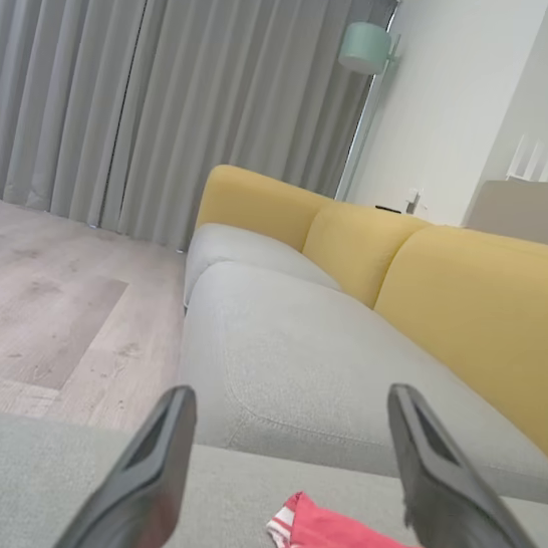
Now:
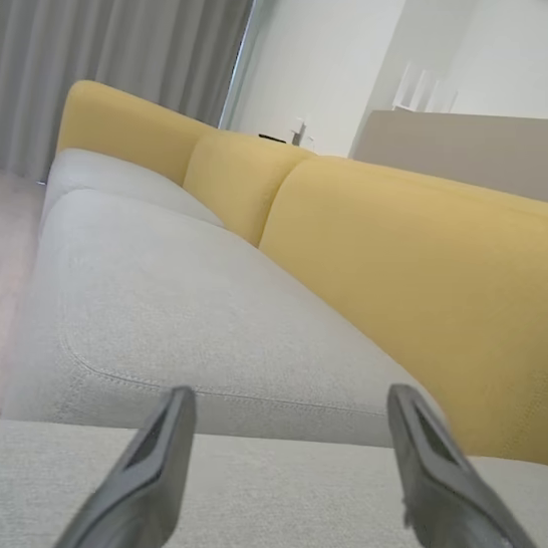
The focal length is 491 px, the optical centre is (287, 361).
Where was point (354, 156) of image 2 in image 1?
[467, 224]
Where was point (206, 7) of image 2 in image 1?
[328, 94]
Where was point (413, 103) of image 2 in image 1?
[527, 173]
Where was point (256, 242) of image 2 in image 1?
[372, 305]
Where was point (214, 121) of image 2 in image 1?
[331, 194]
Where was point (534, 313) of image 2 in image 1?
out of view
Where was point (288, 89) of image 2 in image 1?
[403, 163]
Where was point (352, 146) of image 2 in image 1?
[466, 215]
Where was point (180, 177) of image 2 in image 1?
[301, 245]
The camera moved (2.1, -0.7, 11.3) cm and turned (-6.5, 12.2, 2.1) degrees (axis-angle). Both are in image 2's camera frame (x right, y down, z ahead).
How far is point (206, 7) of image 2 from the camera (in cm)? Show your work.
Match in image 1: (328, 94)
Lens distortion: too large to triangulate
Depth: about 300.7 cm
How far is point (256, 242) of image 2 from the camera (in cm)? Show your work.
Match in image 1: (372, 305)
Lens distortion: small
Corrected for the turn = (372, 305) rotated by (6.5, -12.2, -2.1) degrees = (264, 247)
Shift in x = 264 - 256 = 8 px, too small to triangulate
Depth: about 160.5 cm
